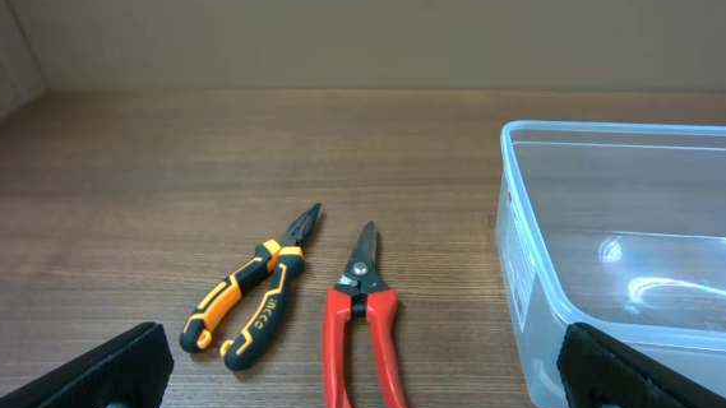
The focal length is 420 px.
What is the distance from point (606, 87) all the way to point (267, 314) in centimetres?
56.5

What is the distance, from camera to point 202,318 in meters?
0.27

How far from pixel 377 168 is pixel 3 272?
338 mm

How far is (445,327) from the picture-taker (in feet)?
0.94

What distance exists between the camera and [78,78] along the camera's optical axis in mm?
638

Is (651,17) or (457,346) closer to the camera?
(457,346)

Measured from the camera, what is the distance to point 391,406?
0.24 metres

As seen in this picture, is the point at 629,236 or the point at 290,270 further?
the point at 629,236

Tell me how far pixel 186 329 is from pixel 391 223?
0.18 m

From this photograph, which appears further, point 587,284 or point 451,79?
point 451,79

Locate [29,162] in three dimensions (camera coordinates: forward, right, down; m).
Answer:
(0.475, -0.382, -0.048)

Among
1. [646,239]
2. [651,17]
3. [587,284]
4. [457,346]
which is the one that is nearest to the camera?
[457,346]

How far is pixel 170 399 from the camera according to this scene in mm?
251

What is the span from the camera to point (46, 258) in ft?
1.15

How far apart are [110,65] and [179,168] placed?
0.30m

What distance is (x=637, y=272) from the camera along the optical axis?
0.32 metres

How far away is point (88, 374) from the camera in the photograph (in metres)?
0.07

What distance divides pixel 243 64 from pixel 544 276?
1.782 feet

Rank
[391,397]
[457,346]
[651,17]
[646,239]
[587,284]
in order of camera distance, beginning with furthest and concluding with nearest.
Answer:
[651,17] → [646,239] → [587,284] → [457,346] → [391,397]

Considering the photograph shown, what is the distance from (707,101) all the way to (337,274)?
1.847 feet

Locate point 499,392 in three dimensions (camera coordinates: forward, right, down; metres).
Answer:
(0.248, 0.082, 0.113)

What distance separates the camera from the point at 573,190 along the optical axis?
0.32m

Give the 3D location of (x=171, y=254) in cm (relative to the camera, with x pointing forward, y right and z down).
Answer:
(35.1, -16.1, 4.2)
